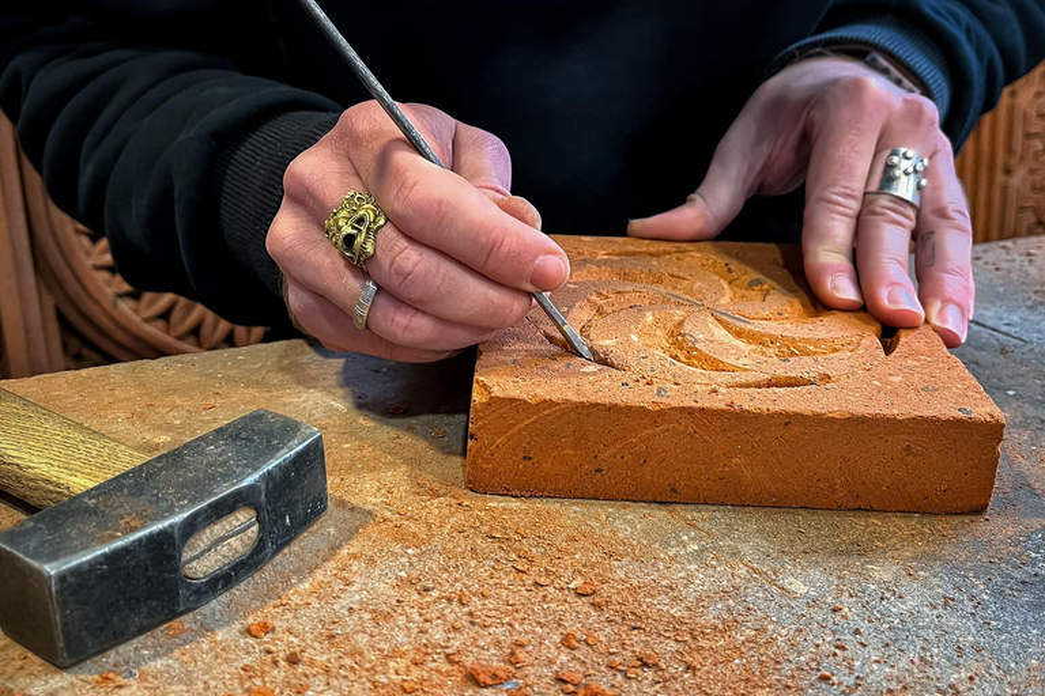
Straight-line distance, the terracotta brick at column 724, row 392 to the gold ring with ornate design at column 355, row 227?
Options: 0.095 meters | 0.342 meters | 0.146 meters | 0.223 meters
=> 0.146 meters
Estimate how far from the lens the terracotta brick at column 724, row 392 is.
Options: 0.504 meters | 0.353 meters
=> 0.504 meters
For my lab report, what is the width of the silver band ring at column 898, row 174? In meters, please.
=> 0.022 meters.
teleop here, will the gold ring with ornate design at column 355, row 227 fit between the pads at 0.04 meters open?
Options: No | Yes
=> Yes
